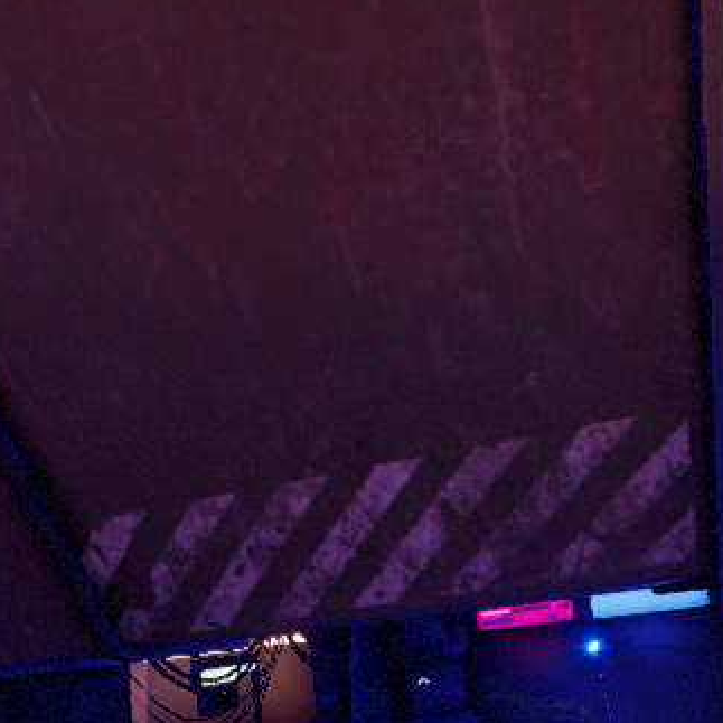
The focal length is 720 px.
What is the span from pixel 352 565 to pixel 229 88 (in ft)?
6.62

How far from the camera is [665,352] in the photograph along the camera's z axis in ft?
8.76

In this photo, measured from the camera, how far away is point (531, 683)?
29540 millimetres

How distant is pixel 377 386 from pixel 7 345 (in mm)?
1486

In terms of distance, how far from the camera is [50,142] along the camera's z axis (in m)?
2.48

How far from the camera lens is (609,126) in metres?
2.37

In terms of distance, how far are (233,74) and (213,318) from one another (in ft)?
2.81

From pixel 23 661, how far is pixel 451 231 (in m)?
3.12

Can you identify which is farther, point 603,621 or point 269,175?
point 603,621

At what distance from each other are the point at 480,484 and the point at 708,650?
31.0 meters

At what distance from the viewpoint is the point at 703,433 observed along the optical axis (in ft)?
9.18

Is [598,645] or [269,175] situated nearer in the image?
[269,175]

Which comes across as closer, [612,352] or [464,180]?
[464,180]

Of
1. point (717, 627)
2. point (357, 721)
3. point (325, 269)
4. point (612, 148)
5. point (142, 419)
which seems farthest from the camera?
point (717, 627)

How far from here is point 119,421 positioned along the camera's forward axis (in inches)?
116

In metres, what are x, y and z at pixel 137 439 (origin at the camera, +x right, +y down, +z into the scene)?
(-0.95, 0.34, 2.97)

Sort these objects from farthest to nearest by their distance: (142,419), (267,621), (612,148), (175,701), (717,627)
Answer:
(175,701) → (717,627) → (267,621) → (142,419) → (612,148)

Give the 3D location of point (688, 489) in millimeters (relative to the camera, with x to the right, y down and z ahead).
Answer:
(1309, 525, 2908)

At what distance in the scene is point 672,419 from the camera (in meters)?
2.78

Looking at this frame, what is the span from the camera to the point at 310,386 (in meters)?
2.82

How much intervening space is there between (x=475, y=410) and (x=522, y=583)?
35.7 inches

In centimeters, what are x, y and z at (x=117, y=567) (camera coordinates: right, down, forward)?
(-115, 98, 328)

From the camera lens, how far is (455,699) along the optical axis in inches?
1073
